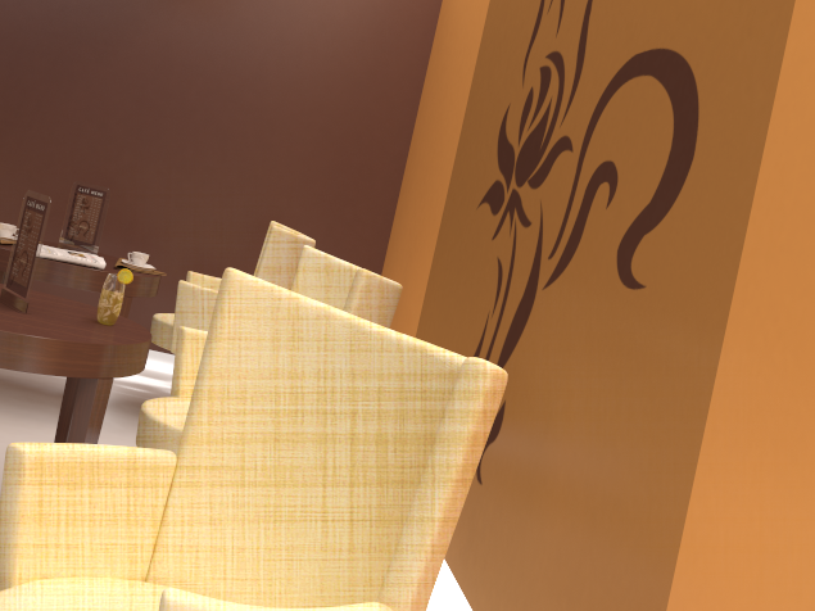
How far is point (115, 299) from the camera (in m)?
3.324
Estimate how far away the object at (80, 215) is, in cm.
524.3
